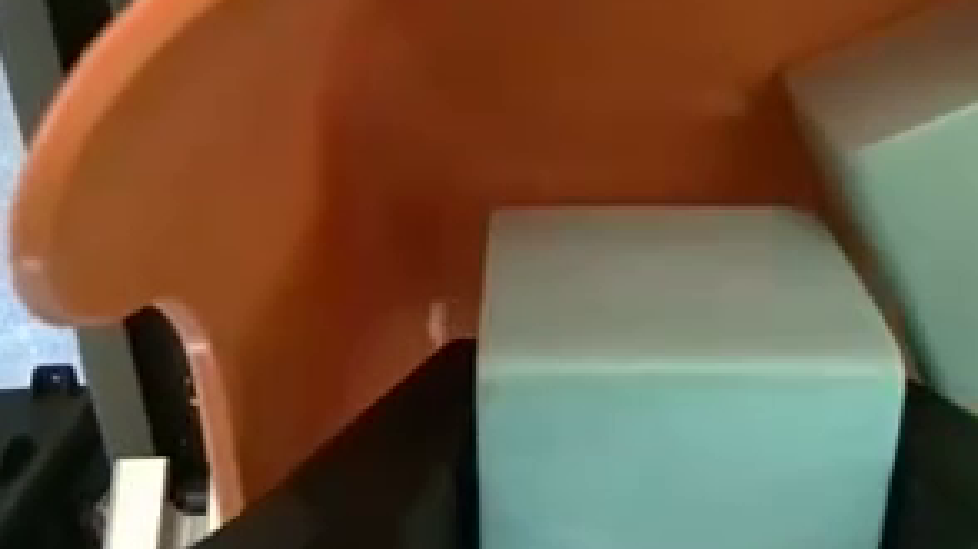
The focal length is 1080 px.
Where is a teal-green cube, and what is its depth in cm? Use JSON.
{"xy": [683, 394], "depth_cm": 8.0}
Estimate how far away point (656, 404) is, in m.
0.080
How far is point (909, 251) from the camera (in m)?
0.093
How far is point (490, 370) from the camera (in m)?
0.079
